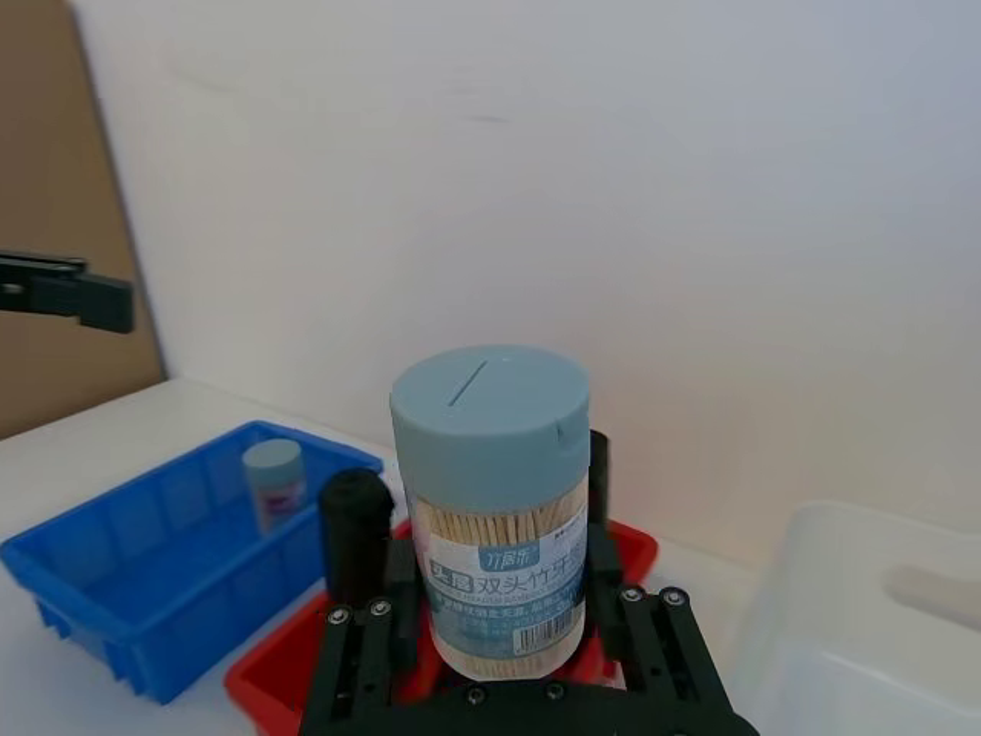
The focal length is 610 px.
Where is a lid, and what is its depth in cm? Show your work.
Pixel: (492, 417)
Opposite edges: (395, 432), (588, 426)
Size in pixels = √((588 - 395)² + (432 - 426)²) = 193 px
Physical size ≈ 4.2 cm
Depth = focal length × physical size / size in pixels = 610 × 4.2 / 193 = 13.3 cm
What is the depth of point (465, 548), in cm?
13.3
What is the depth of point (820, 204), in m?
0.387
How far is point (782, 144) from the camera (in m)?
0.387
